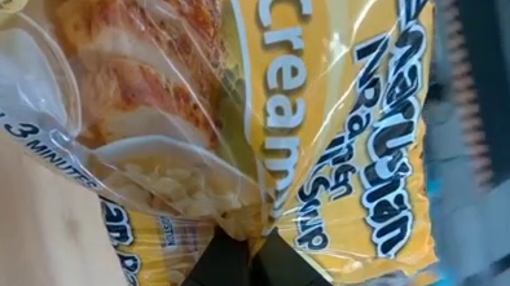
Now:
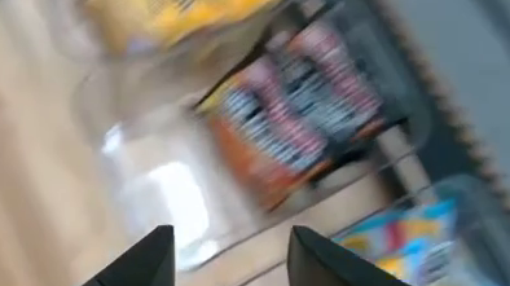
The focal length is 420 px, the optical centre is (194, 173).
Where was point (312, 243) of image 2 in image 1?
on the gripper
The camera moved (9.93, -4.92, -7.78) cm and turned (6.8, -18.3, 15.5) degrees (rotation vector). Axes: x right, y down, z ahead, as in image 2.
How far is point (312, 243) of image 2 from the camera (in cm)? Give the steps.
In image 1: it moves with the camera, so can't triangulate
Depth ≈ 9.1 cm
